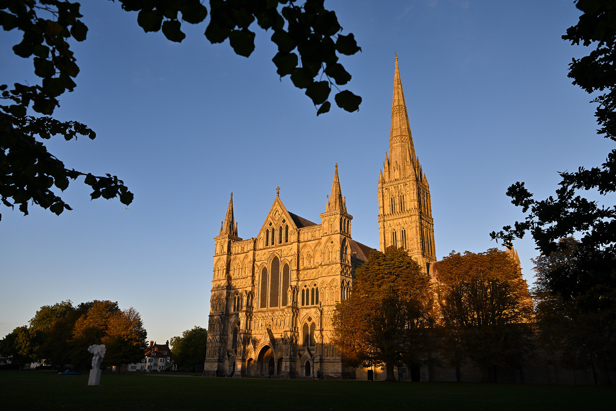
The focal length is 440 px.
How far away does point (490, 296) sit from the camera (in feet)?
130

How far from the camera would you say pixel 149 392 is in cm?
2333

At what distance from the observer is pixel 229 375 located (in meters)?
55.3

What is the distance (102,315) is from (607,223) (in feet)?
228

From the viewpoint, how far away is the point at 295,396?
21.4 m

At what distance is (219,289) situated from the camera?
61.6 metres

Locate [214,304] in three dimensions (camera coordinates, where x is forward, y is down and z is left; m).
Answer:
(61.06, 13.61, 12.92)

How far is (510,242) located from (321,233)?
38.6 metres

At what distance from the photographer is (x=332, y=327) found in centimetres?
4875

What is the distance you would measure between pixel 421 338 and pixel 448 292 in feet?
20.2

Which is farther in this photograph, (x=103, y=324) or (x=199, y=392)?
(x=103, y=324)

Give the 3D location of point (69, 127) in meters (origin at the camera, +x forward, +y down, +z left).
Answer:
(8.47, -1.48, 4.55)

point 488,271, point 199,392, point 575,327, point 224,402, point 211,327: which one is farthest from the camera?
point 211,327

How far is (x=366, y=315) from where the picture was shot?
3996 cm

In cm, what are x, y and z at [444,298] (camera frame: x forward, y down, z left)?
(4178, 876, -1290)

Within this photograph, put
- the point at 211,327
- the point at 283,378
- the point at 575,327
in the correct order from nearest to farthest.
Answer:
the point at 575,327 → the point at 283,378 → the point at 211,327

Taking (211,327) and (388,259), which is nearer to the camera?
(388,259)

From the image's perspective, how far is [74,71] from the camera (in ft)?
15.1

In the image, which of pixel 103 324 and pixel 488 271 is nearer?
pixel 488 271

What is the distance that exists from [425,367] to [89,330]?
159ft

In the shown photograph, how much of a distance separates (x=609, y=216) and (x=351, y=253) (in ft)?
143

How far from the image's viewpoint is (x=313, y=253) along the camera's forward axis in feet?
180

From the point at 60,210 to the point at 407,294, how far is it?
38282 millimetres
